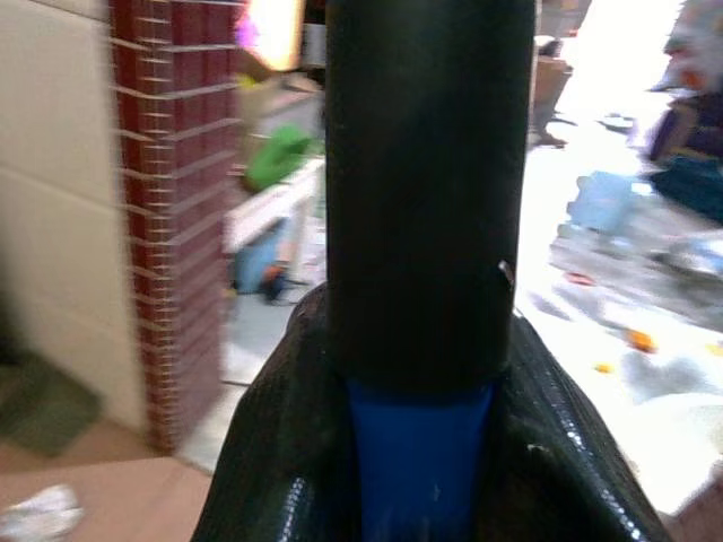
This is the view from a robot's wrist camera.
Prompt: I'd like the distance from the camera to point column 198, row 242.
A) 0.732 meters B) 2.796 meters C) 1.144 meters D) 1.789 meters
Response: A

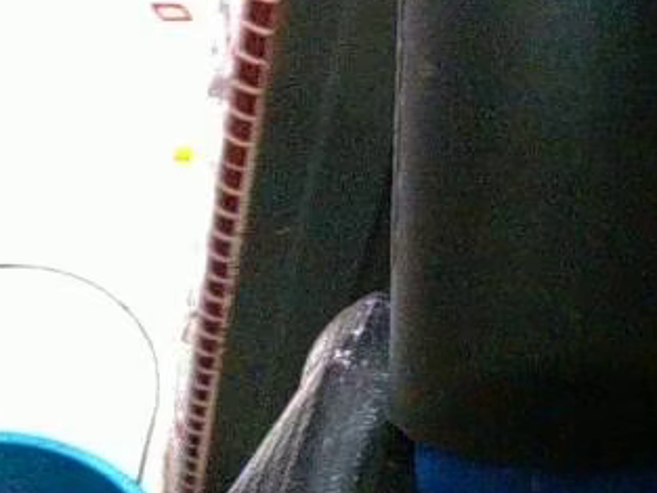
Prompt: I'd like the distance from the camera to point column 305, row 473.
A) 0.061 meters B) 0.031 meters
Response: A

